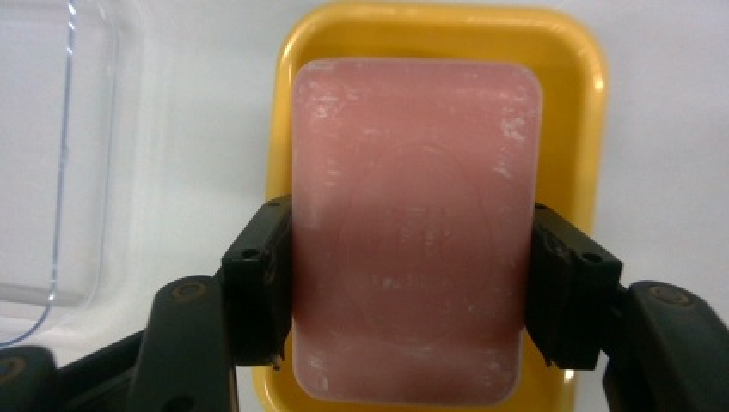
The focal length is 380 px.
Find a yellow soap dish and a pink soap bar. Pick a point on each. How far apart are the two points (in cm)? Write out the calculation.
Yellow soap dish: at (447, 35), depth ≈ 11.0 cm
Pink soap bar: at (413, 232), depth ≈ 6.6 cm
Gap across the image ≈ 5.7 cm
Depth gap = 11.0 − 6.6 = 4.4 cm
Total distance = √(gap across the image² + depth gap²) = √(5.7² + 4.4²) = 7.2 cm
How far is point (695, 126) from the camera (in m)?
0.136
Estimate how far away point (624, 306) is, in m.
0.064
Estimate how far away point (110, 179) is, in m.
0.154
